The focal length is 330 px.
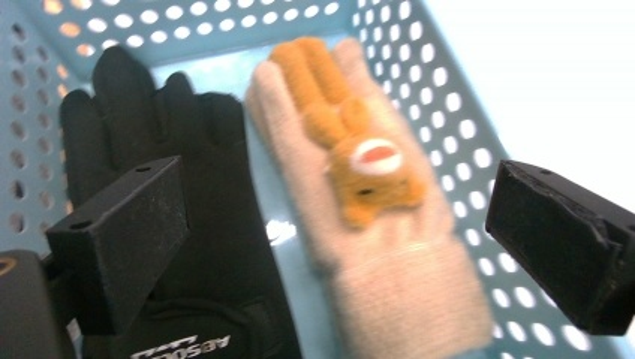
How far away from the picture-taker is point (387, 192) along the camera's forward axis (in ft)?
0.494

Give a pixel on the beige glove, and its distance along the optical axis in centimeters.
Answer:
(375,225), 15.6 centimeters

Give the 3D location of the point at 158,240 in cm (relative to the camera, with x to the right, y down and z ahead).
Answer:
(-4.0, 1.5, 8.1)

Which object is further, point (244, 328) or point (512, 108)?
point (512, 108)

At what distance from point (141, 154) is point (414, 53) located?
163 millimetres

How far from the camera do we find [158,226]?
81 millimetres

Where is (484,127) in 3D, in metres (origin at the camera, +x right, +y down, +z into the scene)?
(0.074, -0.023, 0.143)

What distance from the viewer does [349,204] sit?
155 mm

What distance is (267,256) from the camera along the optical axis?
0.170 m

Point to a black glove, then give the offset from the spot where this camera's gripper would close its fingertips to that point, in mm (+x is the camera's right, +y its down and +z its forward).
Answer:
(220, 219), offset (-57, 26, 67)

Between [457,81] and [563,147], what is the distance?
0.462 feet

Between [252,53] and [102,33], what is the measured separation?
0.094 metres

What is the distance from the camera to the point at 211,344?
15.1cm

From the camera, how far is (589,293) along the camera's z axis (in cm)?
6.4

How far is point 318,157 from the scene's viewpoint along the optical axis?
17.0 centimetres

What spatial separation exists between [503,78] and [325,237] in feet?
0.657

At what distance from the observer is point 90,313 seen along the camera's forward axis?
6.3 cm

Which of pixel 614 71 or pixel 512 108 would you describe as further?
pixel 614 71

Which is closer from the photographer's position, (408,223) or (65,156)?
(408,223)
